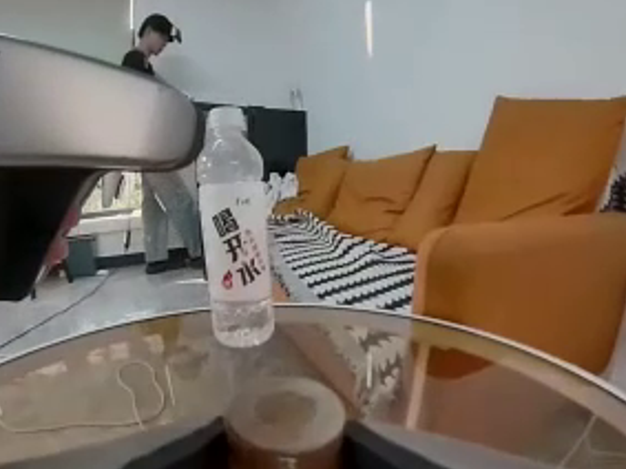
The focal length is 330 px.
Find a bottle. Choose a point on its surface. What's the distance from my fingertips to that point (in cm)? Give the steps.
Where the fingertips would meet: at (256, 413), depth ≈ 10.7 cm
Bottle: at (235, 209), depth ≈ 30.7 cm
Ahead = object depth − fingertip depth = 30.7 − 10.7 = 20.0 cm
Right of the fingertips ≈ -3.2 cm
Down from the fingertips ≈ -9.8 cm
Straight-line distance = √(ahead² + right² + down²) = √(20.0² + (-3.2)² + (-9.8)²) = 22.5 cm
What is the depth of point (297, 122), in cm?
219.1
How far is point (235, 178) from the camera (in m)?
0.305
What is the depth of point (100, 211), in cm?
273.0
